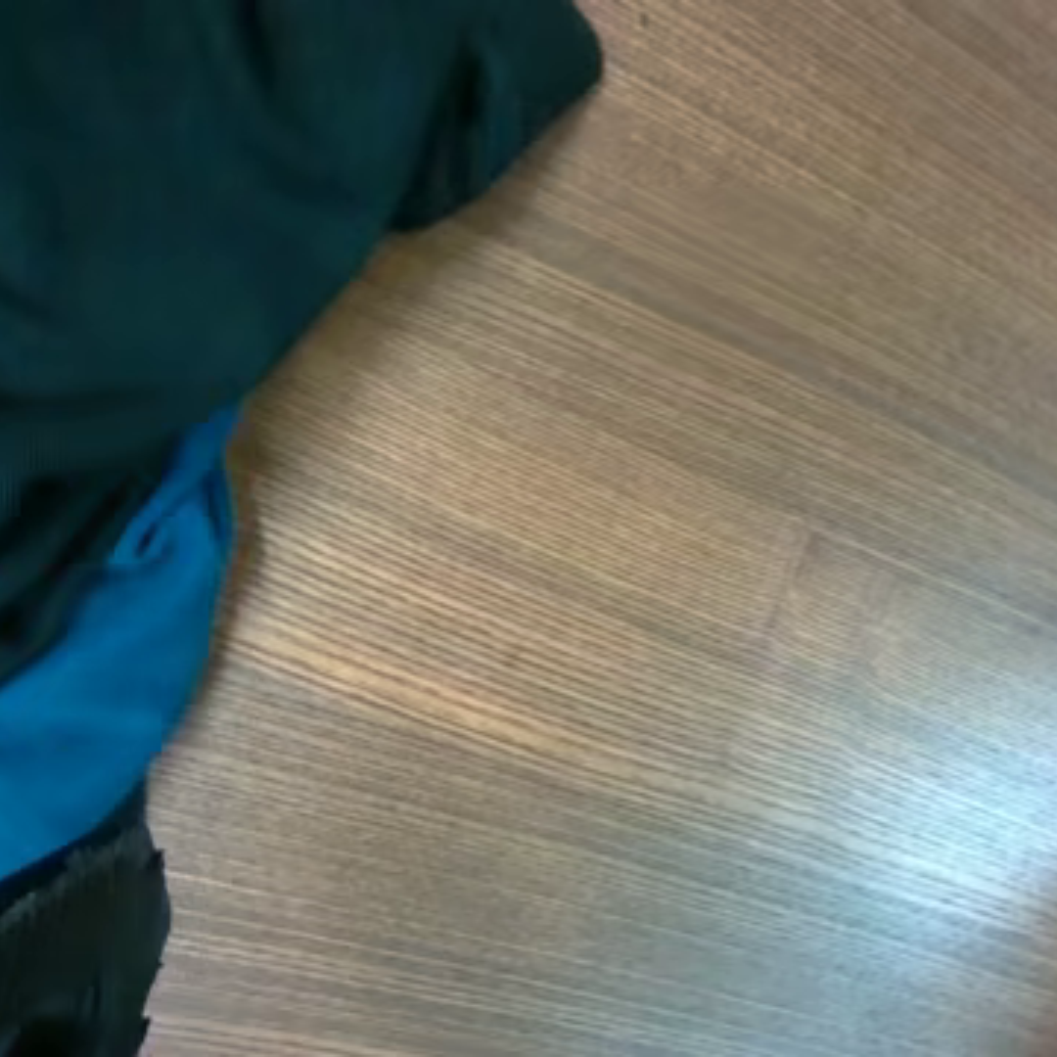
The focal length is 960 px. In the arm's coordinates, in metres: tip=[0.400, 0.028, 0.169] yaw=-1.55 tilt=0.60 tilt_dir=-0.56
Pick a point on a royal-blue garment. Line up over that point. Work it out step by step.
Royal-blue garment: at (27, 776)
Going straight down, the gripper lands at: (400, 674)
Offset right in the image ≈ -0.083 m
Offset up in the image ≈ -0.016 m
Image right, in the arm's axes = (cos(yaw), sin(yaw)) = (cos(-1.55), sin(-1.55)) = (0.021, -1.000)
Image up, in the arm's axes = (-sin(yaw), cos(yaw)) = (1.000, 0.021)
Move = offset right · image right + offset up · image up = -0.083 · (0.021, -1.000) + (-0.016) · (1.000, 0.021) = (-0.018, 0.083) m
New position = tip + move = (0.400, 0.028) + (-0.018, 0.083) = (0.382, 0.111) m
Length of the move = √((-0.018)² + 0.083²) = 0.085 m
Lined up before the move (within 0.02 m)? 0.085 ≥ 0.02, so no
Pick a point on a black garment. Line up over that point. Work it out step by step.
Black garment: at (48, 201)
Going straight down, the gripper lands at: (400, 674)
Offset right in the image ≈ -0.076 m
Offset up in the image ≈ 0.099 m
Image right, in the arm's axes = (cos(yaw), sin(yaw)) = (cos(-1.55), sin(-1.55)) = (0.021, -1.000)
Image up, in the arm's axes = (-sin(yaw), cos(yaw)) = (1.000, 0.021)
Move = offset right · image right + offset up · image up = -0.076 · (0.021, -1.000) + 0.099 · (1.000, 0.021) = (0.097, 0.078) m
New position = tip + move = (0.400, 0.028) + (0.097, 0.078) = (0.497, 0.106) m
Length of the move = √(0.097² + 0.078²) = 0.124 m
Lined up before the move (within 0.02 m)? 0.124 ≥ 0.02, so no
